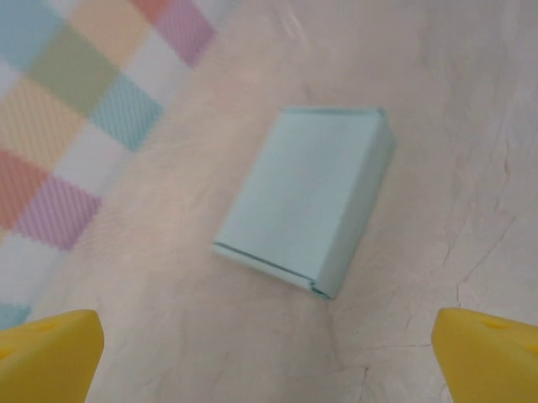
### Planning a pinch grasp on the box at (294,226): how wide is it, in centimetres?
10.8 cm

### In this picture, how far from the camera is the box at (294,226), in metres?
0.256 m

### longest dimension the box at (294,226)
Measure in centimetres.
15.3 cm

